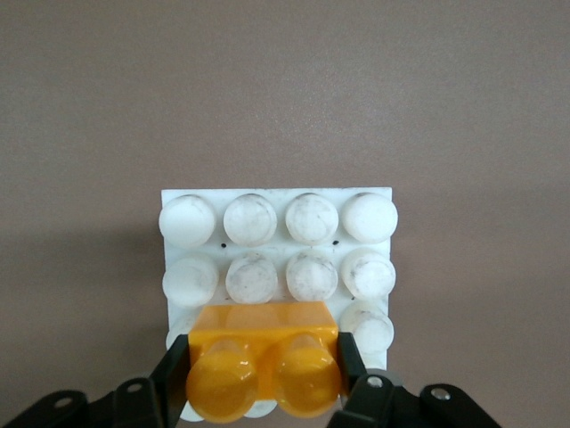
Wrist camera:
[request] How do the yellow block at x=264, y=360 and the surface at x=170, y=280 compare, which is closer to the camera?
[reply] The yellow block at x=264, y=360, by the look of it.
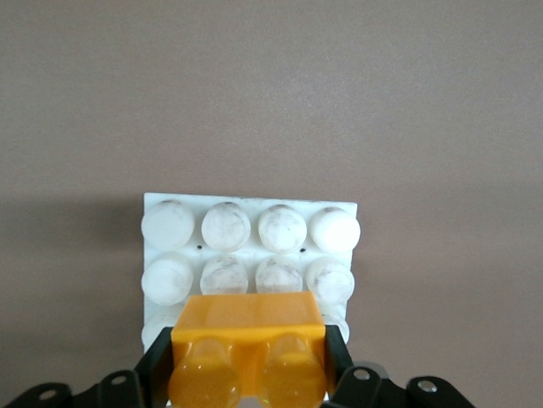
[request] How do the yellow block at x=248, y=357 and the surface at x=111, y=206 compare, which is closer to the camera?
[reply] The yellow block at x=248, y=357, by the look of it.
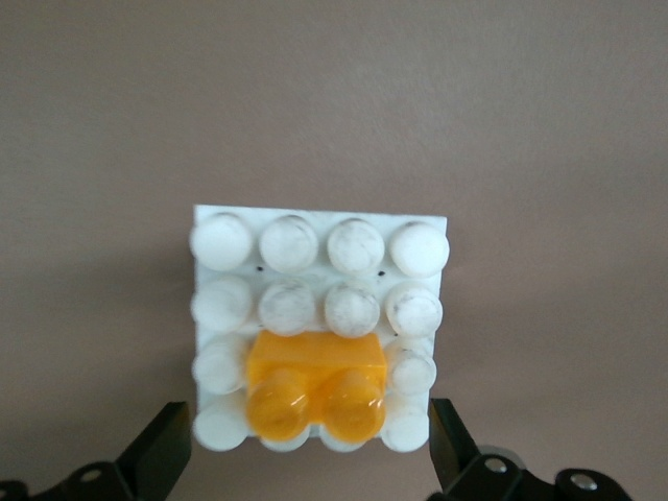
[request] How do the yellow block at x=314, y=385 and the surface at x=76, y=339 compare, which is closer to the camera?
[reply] The yellow block at x=314, y=385, by the look of it.
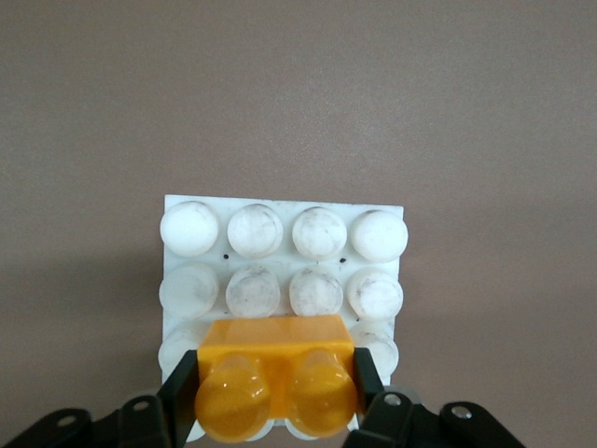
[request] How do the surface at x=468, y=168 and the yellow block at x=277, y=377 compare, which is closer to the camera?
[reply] The yellow block at x=277, y=377, by the look of it.
